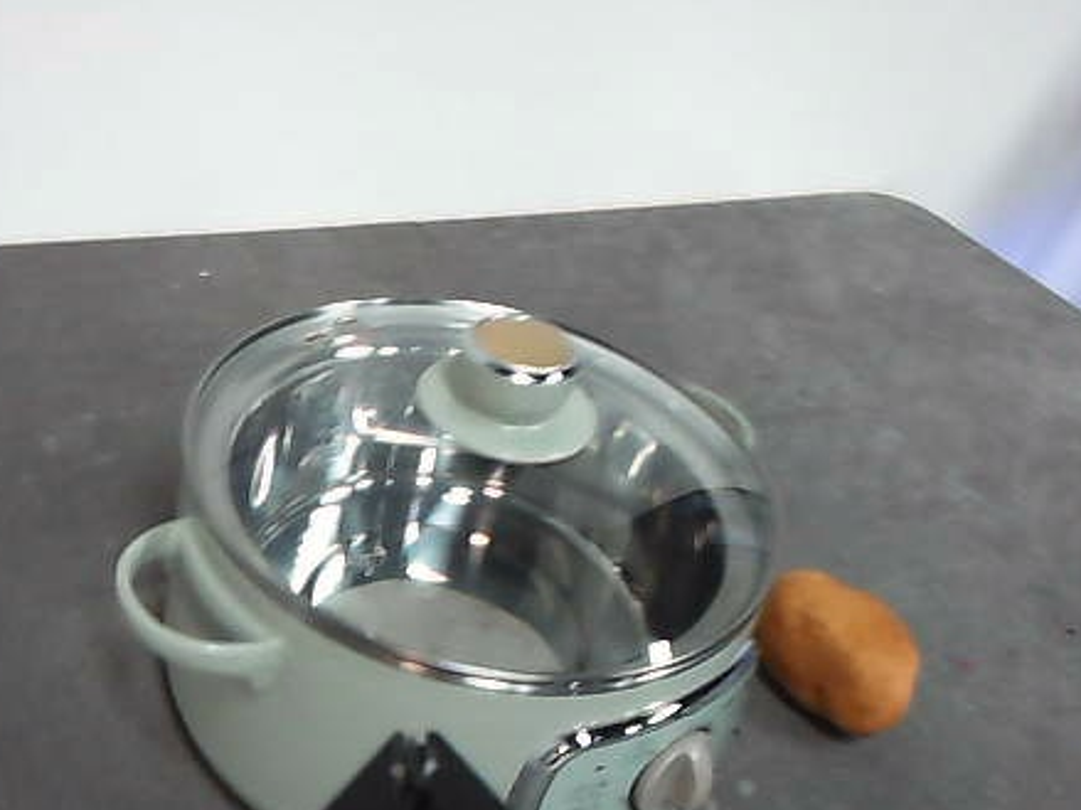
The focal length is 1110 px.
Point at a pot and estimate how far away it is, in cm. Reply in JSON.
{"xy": [446, 579], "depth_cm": 57.7}
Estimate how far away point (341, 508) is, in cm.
54.2
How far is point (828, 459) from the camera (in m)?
0.75
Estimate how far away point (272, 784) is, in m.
0.42
